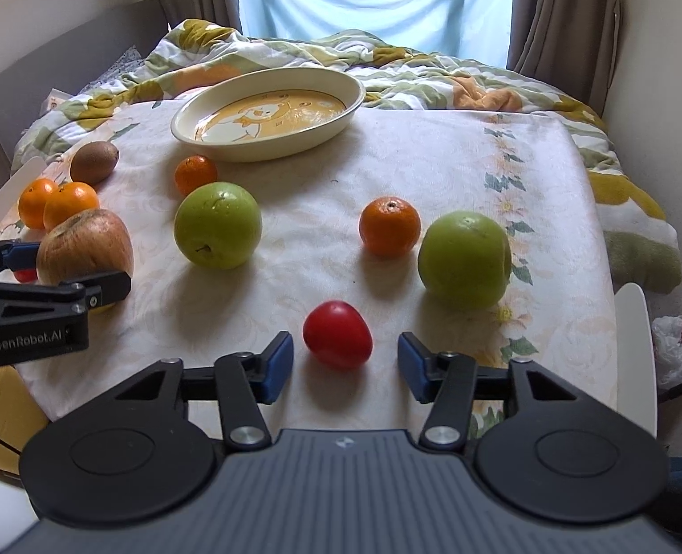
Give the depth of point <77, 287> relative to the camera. 12.0 centimeters
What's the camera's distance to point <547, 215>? 21.6 centimeters
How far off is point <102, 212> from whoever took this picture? 16.6 centimeters
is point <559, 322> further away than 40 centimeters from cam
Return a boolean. false
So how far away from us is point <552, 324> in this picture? 16.1 centimeters
